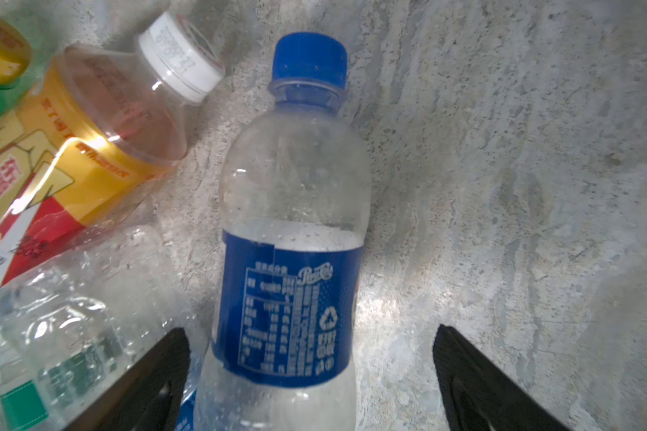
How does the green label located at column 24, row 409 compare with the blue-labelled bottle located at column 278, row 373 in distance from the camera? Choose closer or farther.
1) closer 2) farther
2
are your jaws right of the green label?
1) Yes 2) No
1
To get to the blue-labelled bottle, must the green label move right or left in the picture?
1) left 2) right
2
